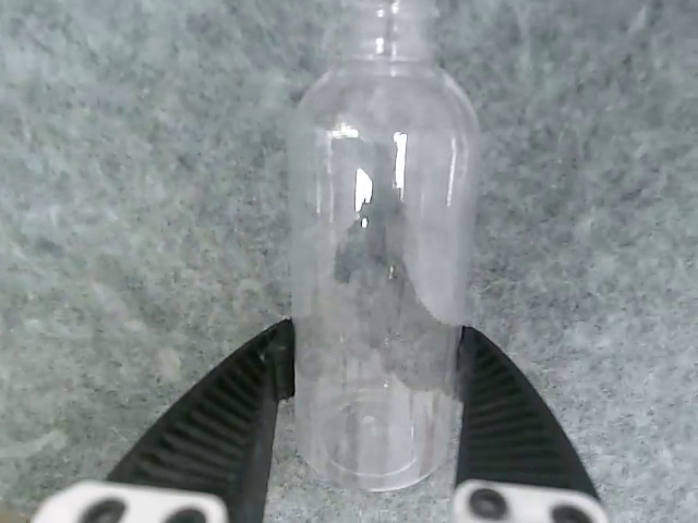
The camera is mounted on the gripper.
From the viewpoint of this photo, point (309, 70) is 4.8 inches away.
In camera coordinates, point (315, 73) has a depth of 4.8 inches.
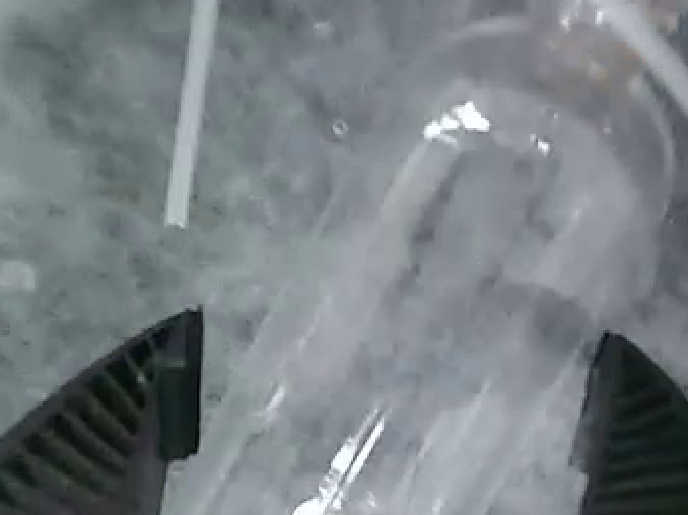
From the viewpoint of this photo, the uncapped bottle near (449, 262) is 6.5 inches away.
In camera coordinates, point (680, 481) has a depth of 3.9 inches.
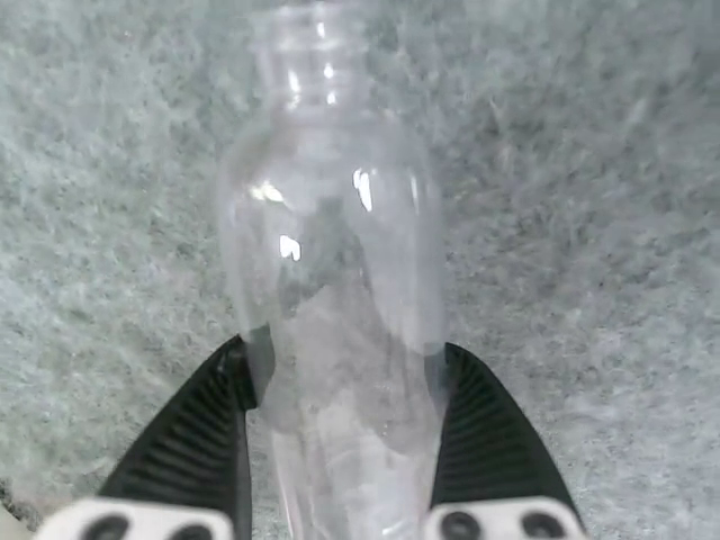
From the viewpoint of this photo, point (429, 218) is 5.0 inches away.
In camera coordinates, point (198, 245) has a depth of 5.6 inches.
